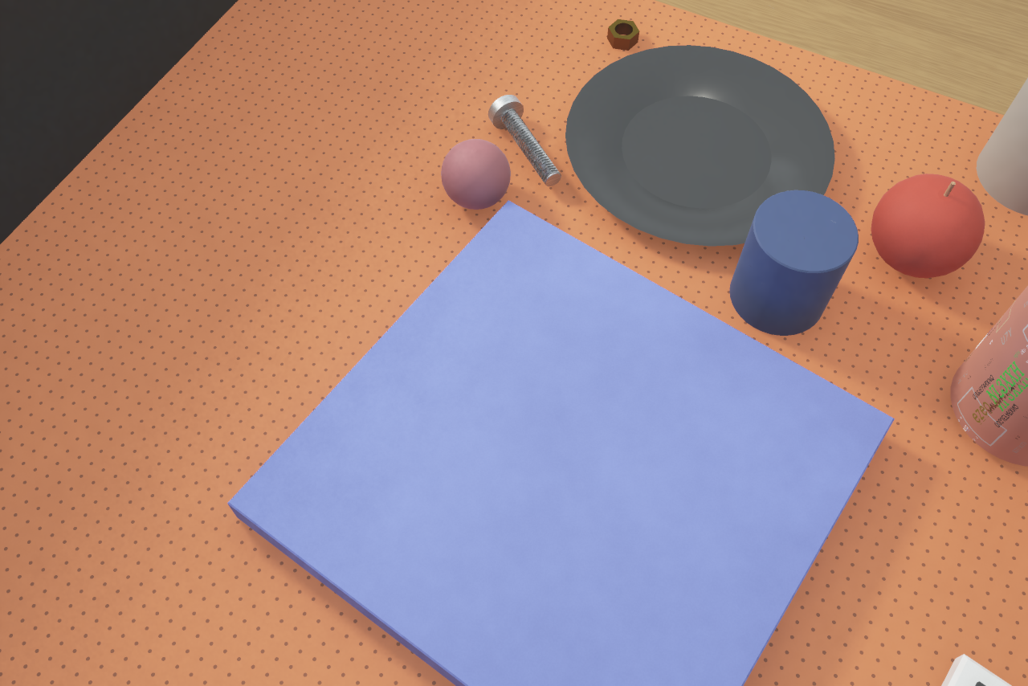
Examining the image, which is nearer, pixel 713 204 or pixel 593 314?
pixel 593 314

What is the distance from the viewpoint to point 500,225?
1.834 ft

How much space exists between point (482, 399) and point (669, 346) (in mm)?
107

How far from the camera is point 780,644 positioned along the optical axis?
0.456 meters

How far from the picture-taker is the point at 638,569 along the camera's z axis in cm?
45.3

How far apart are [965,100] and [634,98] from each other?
4.017 feet

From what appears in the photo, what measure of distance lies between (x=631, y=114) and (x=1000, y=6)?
145.1 centimetres

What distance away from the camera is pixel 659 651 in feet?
1.421

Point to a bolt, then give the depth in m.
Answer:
[528, 144], 0.599 m

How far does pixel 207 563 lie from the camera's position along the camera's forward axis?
47.5 cm

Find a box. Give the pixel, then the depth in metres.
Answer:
[566,475], 0.478 metres

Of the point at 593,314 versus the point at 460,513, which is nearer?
the point at 460,513

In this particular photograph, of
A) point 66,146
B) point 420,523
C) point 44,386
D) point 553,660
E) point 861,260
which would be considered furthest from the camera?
point 66,146

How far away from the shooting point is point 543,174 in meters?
0.589

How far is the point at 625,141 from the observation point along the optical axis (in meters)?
0.617

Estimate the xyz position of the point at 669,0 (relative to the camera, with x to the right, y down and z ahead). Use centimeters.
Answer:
(28.6, -63.1, 173.7)

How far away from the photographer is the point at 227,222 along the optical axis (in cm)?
58.6

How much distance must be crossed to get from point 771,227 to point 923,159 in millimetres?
180

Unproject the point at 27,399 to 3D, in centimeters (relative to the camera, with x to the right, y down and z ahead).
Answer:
(-26.9, 3.1, 52.2)
